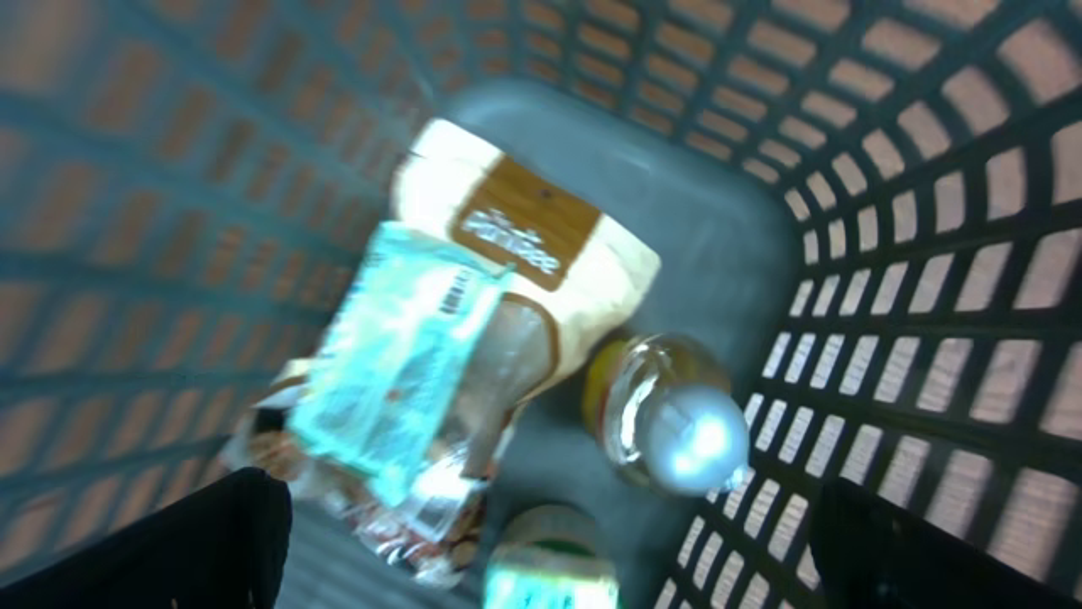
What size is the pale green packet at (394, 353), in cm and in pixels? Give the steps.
Actual size ≈ 12.0 cm
Edge pixels: (343, 463), (447, 243)
Size in pixels = √((447 − 343)² + (463 − 243)²) = 243 px
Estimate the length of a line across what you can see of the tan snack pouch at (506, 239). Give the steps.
Actual size ≈ 15.1 cm
Edge pixels: (413, 146), (602, 335)
Size in pixels = √((602 − 413)² + (335 − 146)²) = 267 px
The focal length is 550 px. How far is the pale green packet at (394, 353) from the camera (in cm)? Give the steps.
Depth = focal length × actual size ÷ size in pixels = 550 × 12.0 ÷ 243 = 27.2 cm
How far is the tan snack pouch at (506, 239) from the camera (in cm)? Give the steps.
Depth = focal length × actual size ÷ size in pixels = 550 × 15.1 ÷ 267 = 31.1 cm
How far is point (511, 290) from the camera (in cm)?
28.2
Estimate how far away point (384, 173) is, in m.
0.293
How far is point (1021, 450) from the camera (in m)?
0.142
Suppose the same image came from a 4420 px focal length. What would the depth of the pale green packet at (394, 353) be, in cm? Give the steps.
Depth = focal length × actual size ÷ size in pixels = 4420 × 12.0 ÷ 243 = 218.3 cm
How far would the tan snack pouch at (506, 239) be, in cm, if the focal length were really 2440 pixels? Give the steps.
Depth = focal length × actual size ÷ size in pixels = 2440 × 15.1 ÷ 267 = 138.0 cm
